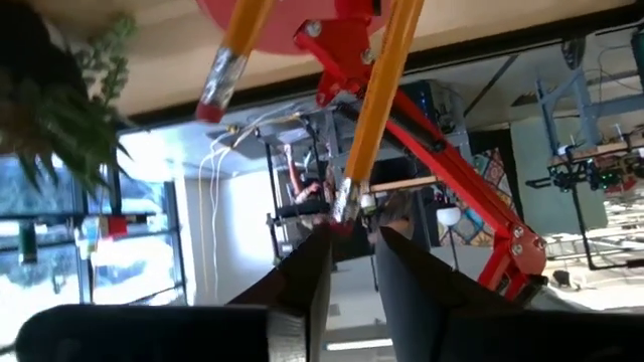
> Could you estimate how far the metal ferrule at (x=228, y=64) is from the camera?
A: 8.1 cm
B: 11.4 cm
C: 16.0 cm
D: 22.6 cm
A
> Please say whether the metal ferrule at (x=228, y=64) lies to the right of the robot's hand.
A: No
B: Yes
A
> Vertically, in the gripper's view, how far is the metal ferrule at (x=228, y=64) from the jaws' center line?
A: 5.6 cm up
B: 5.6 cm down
A
